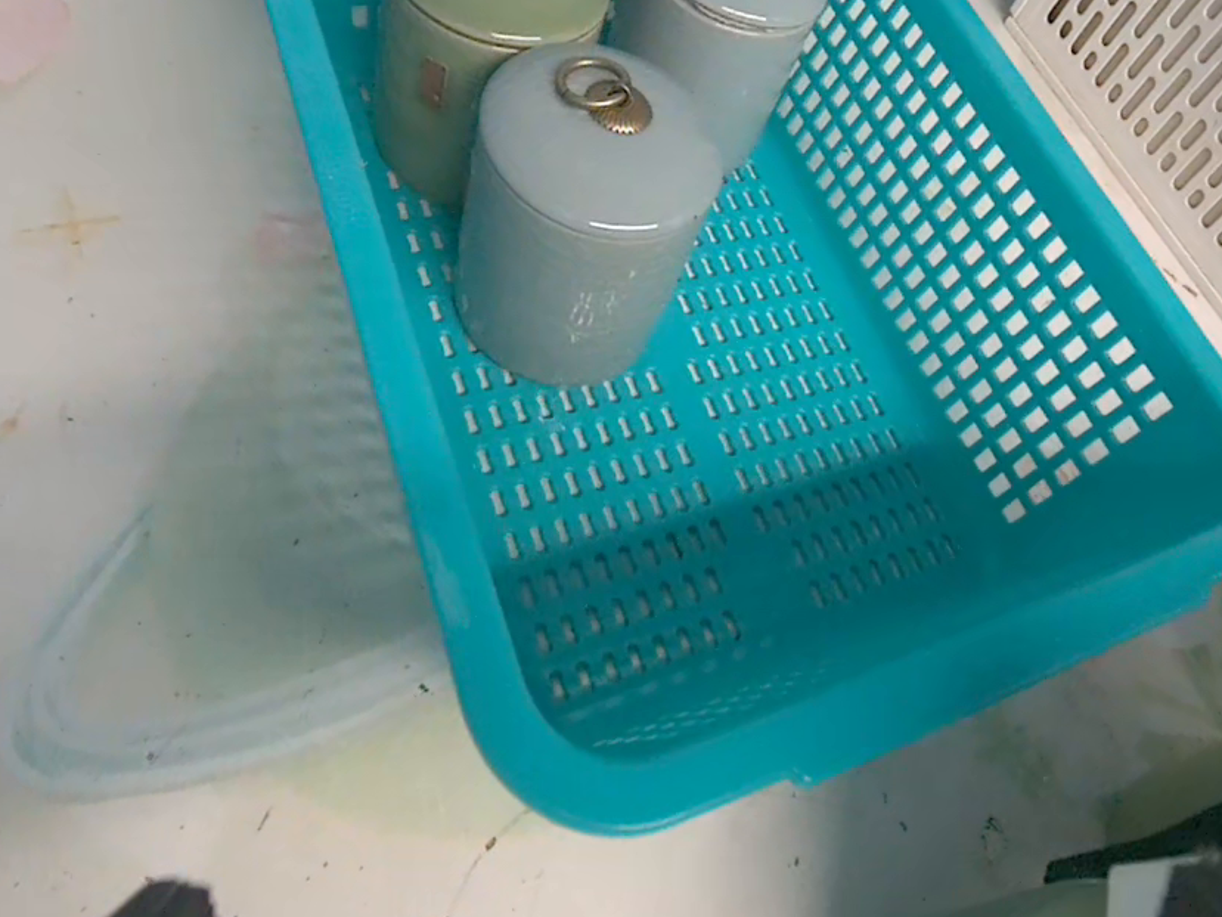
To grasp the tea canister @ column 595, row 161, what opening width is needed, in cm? Roughly 7.5 centimetres
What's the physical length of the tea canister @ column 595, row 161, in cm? Roughly 11.2 centimetres
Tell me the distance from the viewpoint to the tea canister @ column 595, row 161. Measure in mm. Roughly 306 millimetres
